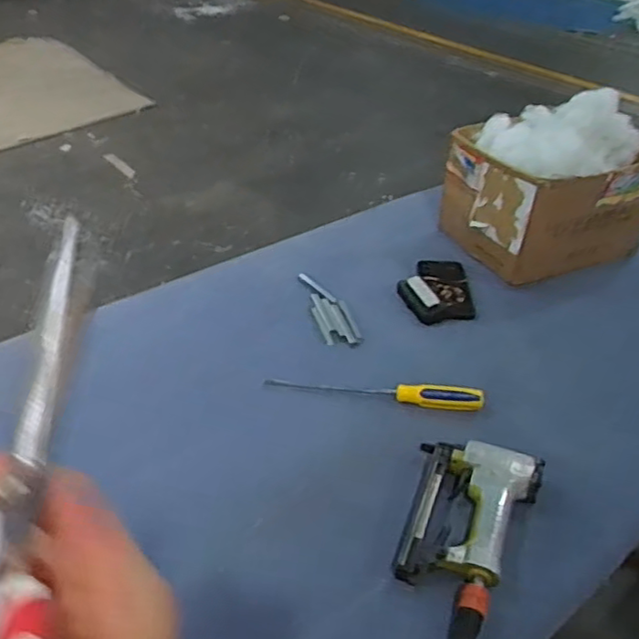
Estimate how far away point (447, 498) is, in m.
0.690
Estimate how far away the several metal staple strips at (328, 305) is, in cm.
103.1
